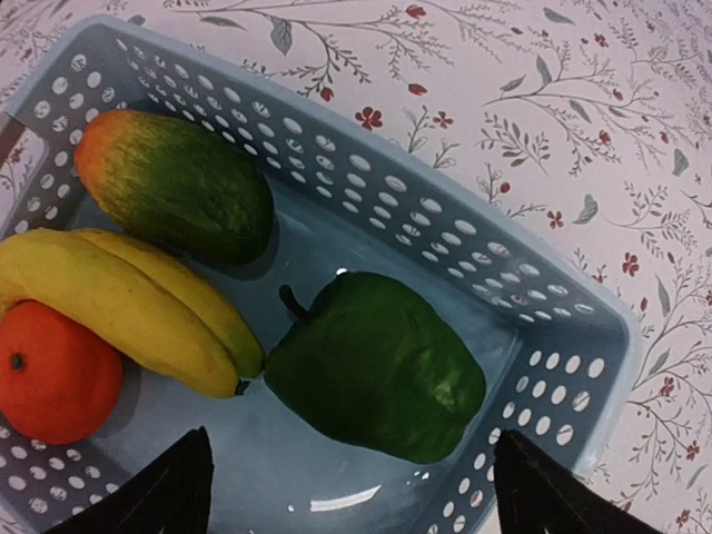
Query: I want a half-size crop that excludes the banana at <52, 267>. Which half do I discard, right or left?
Result: Left
Query: Using screen coordinates where y increases downward, is the dy needed to move a cursor from the banana to the green pepper at <369, 366> positive or negative?
Result: Positive
Query: If you read the photo like a line of English text, does the basket at <552, 339> come before or after the middle?
Result: After
Query: From the camera's view, which of the two is not the rightmost: the banana or the green pepper at <369, 366>?
Result: The banana
